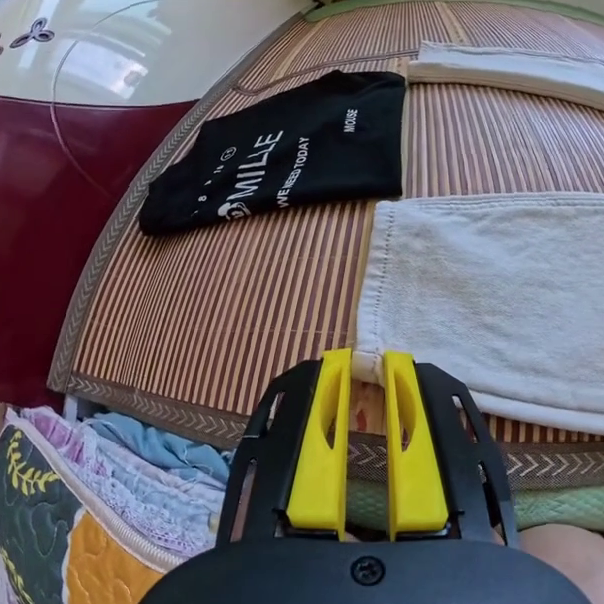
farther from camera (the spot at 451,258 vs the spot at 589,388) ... spot at 451,258
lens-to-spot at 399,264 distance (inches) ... 9.6
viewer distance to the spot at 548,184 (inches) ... 8.8
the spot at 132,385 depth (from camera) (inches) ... 14.1
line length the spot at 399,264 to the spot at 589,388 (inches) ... 7.5
